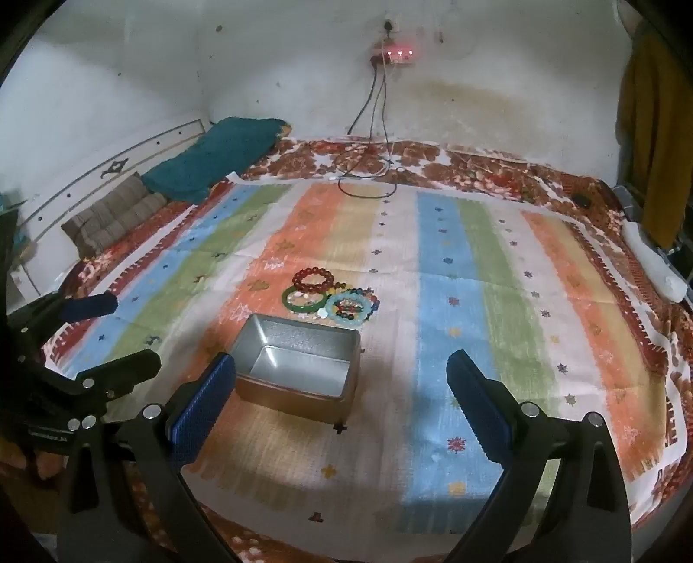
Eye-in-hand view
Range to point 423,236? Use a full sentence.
Point 423,236 lies at roughly 56.5 cm from the camera.

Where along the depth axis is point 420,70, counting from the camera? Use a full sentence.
Along the camera's viewing axis, point 420,70 is 76.8 cm out.

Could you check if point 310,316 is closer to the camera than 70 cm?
yes

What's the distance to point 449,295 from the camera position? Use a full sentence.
From the lens, point 449,295 is about 42.5 cm away.

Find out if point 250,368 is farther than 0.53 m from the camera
no

